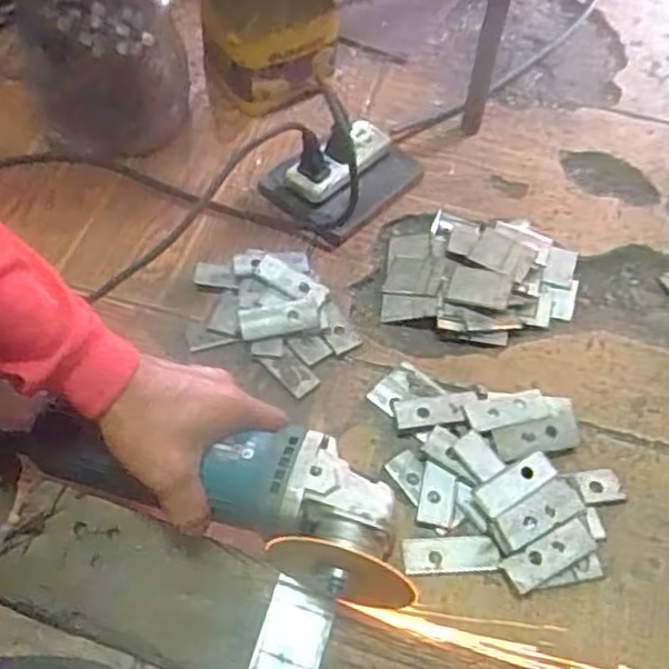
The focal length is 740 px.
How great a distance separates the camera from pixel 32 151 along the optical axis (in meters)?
0.733

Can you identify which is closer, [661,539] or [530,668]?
[530,668]

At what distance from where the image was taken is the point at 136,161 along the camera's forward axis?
0.728 meters

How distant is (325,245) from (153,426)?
1.004ft

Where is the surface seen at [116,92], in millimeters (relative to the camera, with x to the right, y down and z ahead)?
(-218, -241, 737)

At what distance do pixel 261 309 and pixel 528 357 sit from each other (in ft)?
0.740

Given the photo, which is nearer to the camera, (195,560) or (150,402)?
(150,402)

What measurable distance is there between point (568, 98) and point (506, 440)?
462 mm

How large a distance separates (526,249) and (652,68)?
0.366m

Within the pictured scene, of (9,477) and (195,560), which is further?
(9,477)

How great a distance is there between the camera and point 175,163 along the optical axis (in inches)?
28.83

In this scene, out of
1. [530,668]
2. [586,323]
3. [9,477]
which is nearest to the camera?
[530,668]

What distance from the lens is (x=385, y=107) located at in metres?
0.799

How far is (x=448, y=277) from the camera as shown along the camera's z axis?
2.143ft

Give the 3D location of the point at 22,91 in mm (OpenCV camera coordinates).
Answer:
(-332, -258, 780)

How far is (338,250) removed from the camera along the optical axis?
2.222ft

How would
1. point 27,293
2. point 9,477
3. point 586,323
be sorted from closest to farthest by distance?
point 27,293
point 9,477
point 586,323

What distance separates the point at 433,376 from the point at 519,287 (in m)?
0.116

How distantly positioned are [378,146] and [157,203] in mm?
218

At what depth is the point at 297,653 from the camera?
43.6 centimetres

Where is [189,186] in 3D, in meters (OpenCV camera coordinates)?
(-0.138, -0.140, 0.701)

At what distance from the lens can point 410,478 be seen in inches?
21.66

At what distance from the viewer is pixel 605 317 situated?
0.675 metres
